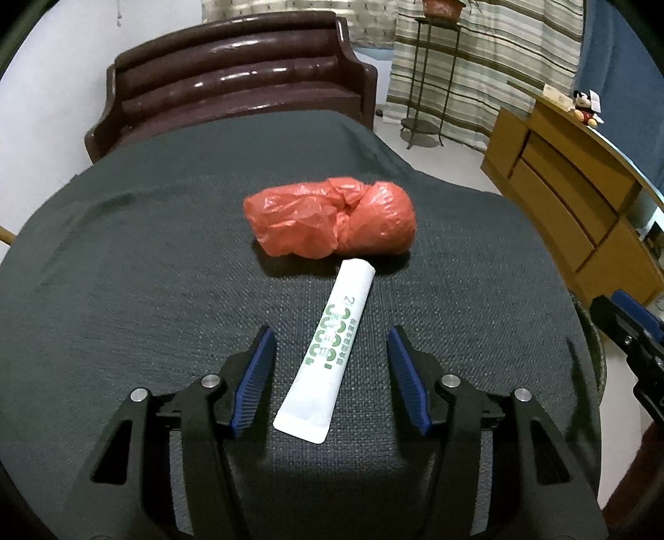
<question>So how far away from us is the dark cloth-covered table at (125,270) in this picture? Answer in cm. Round it. Spell it out.</question>
<answer>Fifteen centimetres</answer>
<question>the depth at the crumpled red plastic bag at (332,220)? Answer in cm. Round it. Spell it out.</question>
<answer>Fourteen centimetres</answer>
<question>Can you tell how far the brown sofa at (233,87) is from the camera? Answer in cm. Round it. Spell it out.</question>
<answer>One hundred thirty-five centimetres</answer>
